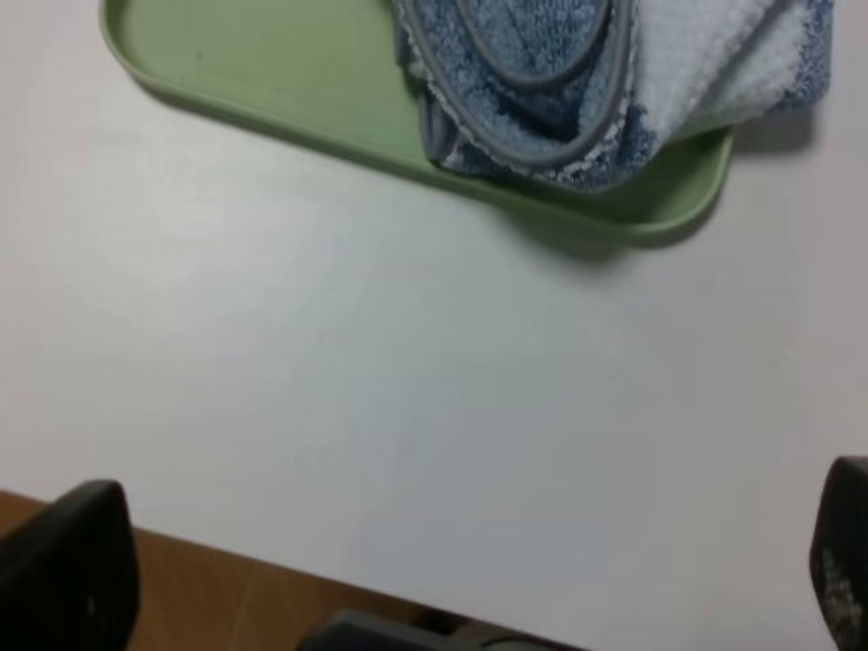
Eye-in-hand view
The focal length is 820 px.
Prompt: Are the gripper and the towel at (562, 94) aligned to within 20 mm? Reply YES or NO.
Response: NO

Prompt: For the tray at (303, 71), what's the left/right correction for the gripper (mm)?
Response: 60 mm left

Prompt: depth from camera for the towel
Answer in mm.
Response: 284 mm

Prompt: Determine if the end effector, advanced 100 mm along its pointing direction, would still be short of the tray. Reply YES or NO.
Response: YES

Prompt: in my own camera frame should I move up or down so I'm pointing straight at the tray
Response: up

